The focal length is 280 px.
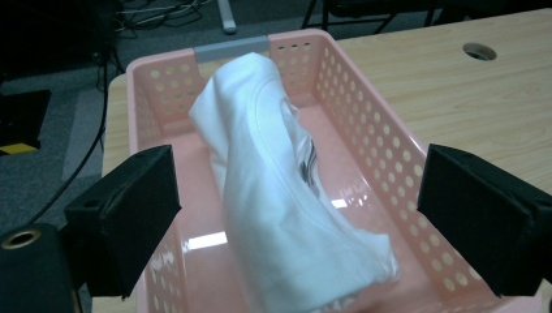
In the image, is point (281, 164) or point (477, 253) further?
point (281, 164)

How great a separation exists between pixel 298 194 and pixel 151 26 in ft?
5.888

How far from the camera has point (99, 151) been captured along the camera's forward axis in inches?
42.53

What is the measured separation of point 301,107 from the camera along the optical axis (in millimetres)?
353

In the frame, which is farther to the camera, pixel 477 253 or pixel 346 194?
pixel 346 194

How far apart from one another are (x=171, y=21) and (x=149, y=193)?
188.0 centimetres

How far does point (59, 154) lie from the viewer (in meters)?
1.070

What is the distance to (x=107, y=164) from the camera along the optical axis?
0.298 metres

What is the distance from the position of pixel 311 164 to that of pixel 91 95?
1.359 m

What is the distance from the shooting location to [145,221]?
7.8 centimetres

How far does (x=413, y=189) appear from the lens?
0.227 meters

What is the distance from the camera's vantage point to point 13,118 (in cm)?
114.6

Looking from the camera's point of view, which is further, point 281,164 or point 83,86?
point 83,86

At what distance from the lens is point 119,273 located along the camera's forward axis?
6.6 centimetres

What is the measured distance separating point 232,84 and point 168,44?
1.500 meters

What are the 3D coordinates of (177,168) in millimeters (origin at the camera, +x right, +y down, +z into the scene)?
(-103, 13, 294)

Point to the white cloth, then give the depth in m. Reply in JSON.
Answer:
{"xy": [274, 189], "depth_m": 0.174}

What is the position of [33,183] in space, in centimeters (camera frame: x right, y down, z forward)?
(-86.0, 9.4, 99.2)

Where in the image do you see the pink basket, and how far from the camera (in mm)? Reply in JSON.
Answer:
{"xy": [384, 140], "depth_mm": 248}
